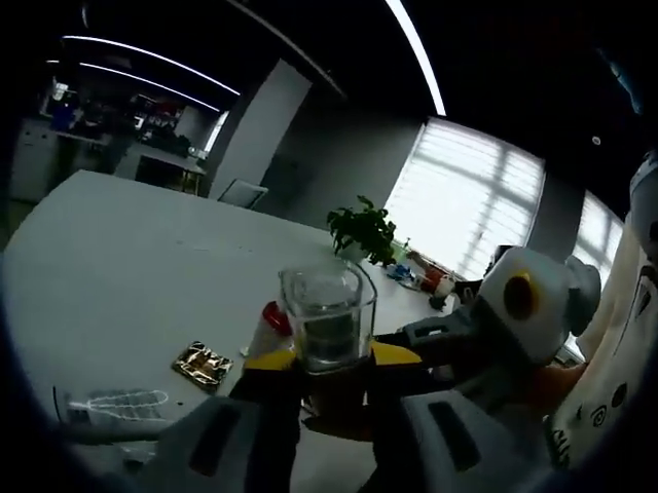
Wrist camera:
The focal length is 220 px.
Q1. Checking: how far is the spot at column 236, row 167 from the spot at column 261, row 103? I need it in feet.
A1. Roughly 3.1 feet

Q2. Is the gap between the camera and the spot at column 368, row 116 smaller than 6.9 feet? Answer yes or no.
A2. No

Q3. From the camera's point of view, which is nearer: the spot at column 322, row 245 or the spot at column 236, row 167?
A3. The spot at column 322, row 245

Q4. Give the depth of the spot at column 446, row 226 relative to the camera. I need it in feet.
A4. Roughly 7.4 feet

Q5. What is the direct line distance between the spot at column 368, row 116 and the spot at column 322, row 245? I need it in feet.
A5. Roughly 8.6 feet

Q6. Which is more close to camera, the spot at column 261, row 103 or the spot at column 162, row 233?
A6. The spot at column 162, row 233

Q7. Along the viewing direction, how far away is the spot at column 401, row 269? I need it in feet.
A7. Roughly 4.4 feet

